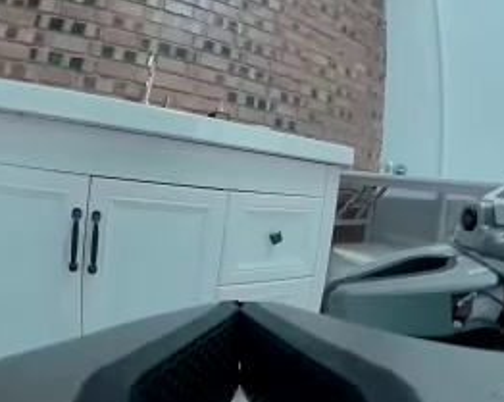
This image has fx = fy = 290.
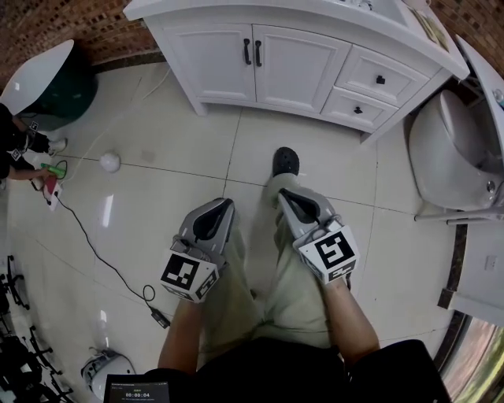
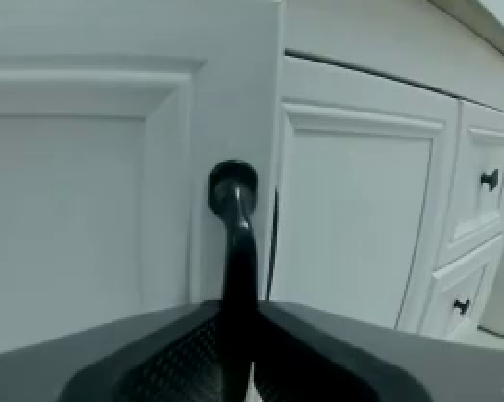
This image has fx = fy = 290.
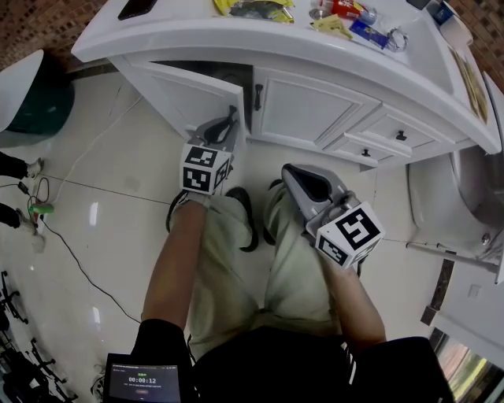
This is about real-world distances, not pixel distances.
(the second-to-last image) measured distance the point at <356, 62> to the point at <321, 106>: 0.053 meters.
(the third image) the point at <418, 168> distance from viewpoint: 0.283 meters.
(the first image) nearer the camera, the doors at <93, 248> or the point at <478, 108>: The doors at <93, 248>.
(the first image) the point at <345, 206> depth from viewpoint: 1.396 meters.
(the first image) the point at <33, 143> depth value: 0.442 meters.
